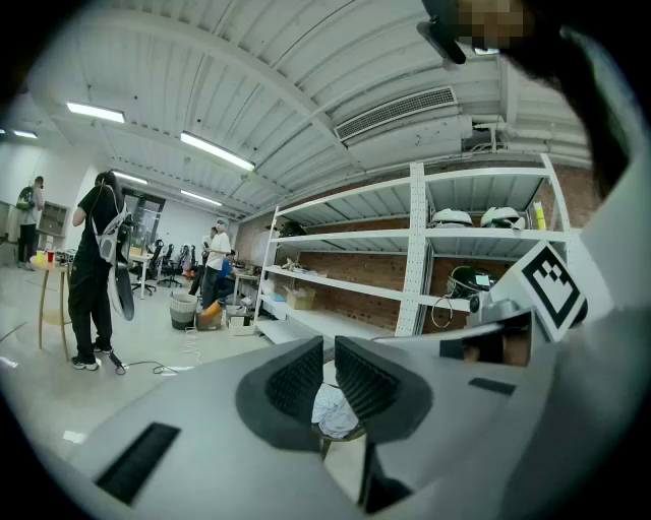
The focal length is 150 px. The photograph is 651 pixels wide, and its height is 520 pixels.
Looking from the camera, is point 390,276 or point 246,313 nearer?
point 390,276

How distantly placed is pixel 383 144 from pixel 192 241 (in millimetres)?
6230

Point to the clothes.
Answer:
(335,410)

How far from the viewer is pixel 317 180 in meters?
2.940

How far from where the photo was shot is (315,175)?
9.108 feet

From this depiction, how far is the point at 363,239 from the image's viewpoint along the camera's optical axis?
1.370 metres

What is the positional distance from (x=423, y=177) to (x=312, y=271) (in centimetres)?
140.5

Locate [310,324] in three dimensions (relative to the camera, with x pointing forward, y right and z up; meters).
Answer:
(1.362, -0.133, -0.593)

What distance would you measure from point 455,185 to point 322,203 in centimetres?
128.5

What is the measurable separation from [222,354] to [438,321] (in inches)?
88.52

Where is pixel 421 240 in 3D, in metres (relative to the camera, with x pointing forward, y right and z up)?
(0.888, 0.622, 0.135)

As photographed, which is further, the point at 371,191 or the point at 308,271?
the point at 308,271

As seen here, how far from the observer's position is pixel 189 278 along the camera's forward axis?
13.989 feet

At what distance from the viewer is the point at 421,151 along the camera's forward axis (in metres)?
1.358

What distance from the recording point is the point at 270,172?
281.9cm

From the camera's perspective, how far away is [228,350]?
4.760ft

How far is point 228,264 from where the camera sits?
295.9 centimetres

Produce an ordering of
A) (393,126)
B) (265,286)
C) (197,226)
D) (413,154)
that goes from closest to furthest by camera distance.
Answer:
(393,126), (413,154), (265,286), (197,226)
